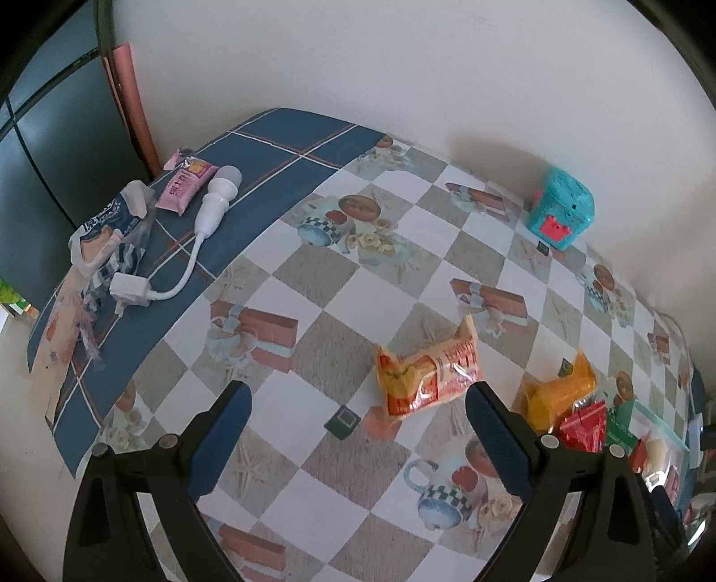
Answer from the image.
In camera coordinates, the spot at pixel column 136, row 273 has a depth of 25 centimeters.
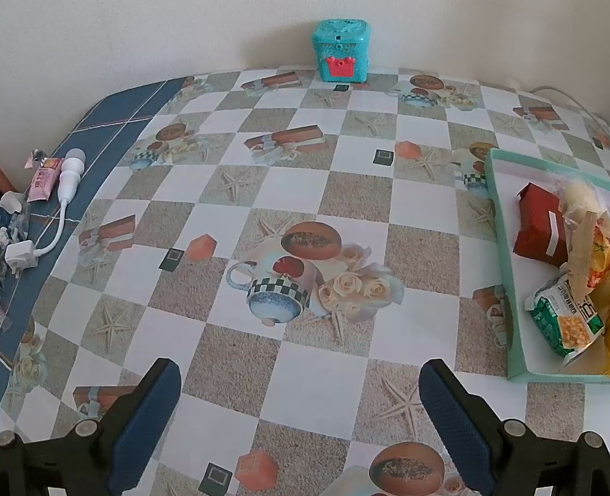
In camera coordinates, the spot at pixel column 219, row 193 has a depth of 33 centimeters.
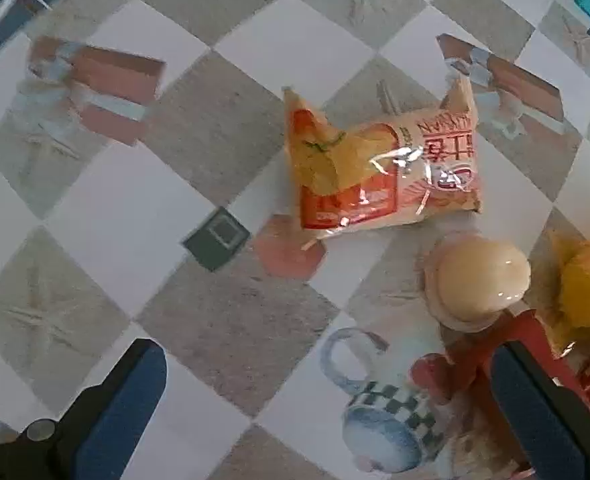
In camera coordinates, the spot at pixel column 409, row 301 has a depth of 18 centimeters.
